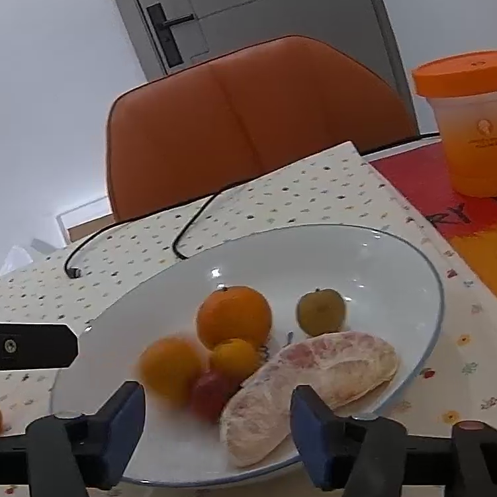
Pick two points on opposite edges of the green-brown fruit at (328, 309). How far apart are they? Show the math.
Physical size ≈ 2.9 cm
Edges: (295, 317), (347, 306)
Size in pixels = sqrt((347 - 295)^2 + (317 - 306)^2) = 53 px
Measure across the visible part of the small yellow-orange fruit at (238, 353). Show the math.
Physical size ≈ 2.3 cm
Edges: (224, 377), (246, 340)
Size in pixels = sqrt((246 - 224)^2 + (377 - 340)^2) = 43 px
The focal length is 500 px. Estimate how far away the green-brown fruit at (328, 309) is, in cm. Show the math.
Depth = focal length * physical size / size in pixels = 500 * 2.9 / 53 = 27.4 cm
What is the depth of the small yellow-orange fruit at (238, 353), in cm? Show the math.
Depth = focal length * physical size / size in pixels = 500 * 2.3 / 43 = 26.7 cm
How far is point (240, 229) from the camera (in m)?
0.454
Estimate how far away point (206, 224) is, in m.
0.511
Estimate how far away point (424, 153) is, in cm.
48.8
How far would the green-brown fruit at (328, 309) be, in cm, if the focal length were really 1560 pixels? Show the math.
Depth = focal length * physical size / size in pixels = 1560 * 2.9 / 53 = 85.4 cm
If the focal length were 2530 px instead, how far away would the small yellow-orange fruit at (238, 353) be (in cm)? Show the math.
Depth = focal length * physical size / size in pixels = 2530 * 2.3 / 43 = 135.3 cm
